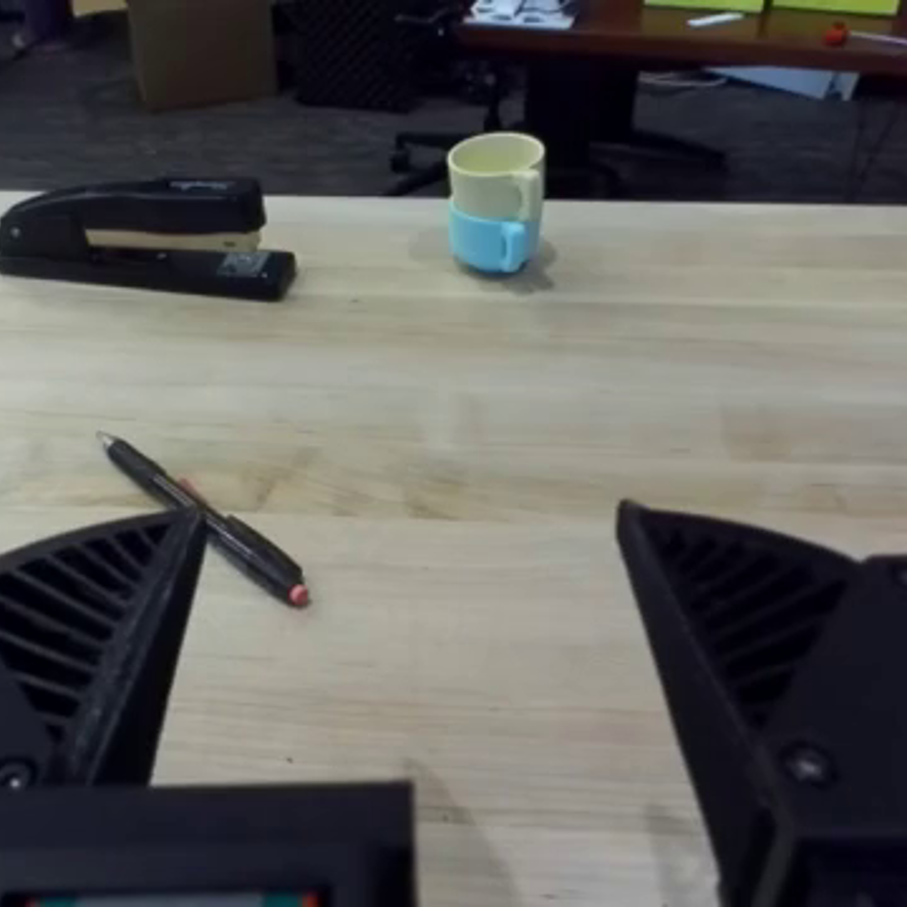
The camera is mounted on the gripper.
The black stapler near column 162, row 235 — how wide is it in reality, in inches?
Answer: 2.5 in
